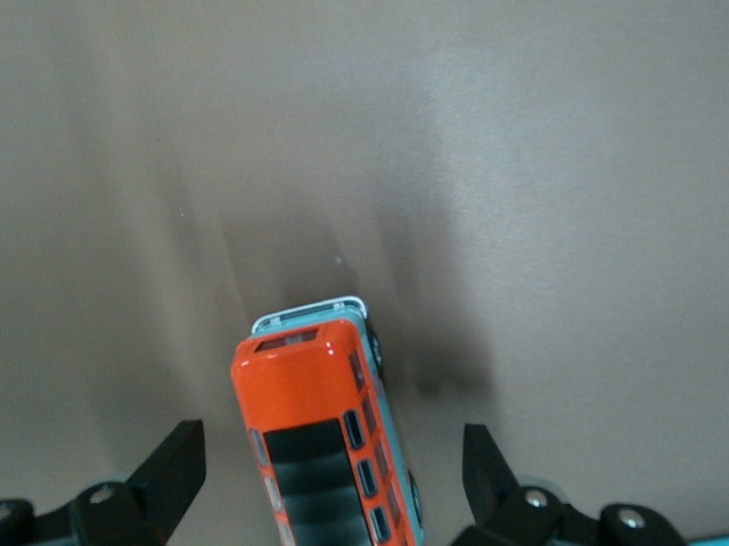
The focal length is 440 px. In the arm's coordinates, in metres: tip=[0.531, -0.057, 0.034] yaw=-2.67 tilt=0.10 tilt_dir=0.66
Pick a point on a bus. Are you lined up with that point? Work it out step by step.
Bus: at (325, 444)
Spot straight below the gripper: (338, 435)
Offset right in the image ≈ 0.000 m
Offset up in the image ≈ 0.008 m, after correcting for the viewing angle (in raw pixels, the point is below the landing spot)
Image right, in the arm's axes = (cos(yaw), sin(yaw)) = (cos(-2.67), sin(-2.67)) = (-0.891, -0.454)
Image up, in the arm's axes = (-sin(yaw), cos(yaw)) = (0.454, -0.891)
Move = offset right * image right + offset up * image up = 0.000 * (-0.891, -0.454) + 0.008 * (0.454, -0.891) = (0.004, -0.007) m
New position = tip + move = (0.531, -0.057) + (0.004, -0.007) = (0.535, -0.064) m
Distance to move = sqrt(0.004^2 + (-0.007)^2) = 0.008 m
Lined up (within 0.02 m)? 0.008 < 0.02, so yes
